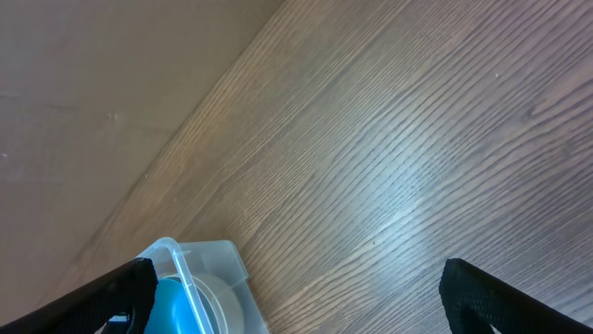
Do you know how far the fingertips are from the container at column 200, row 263?

40.4 cm

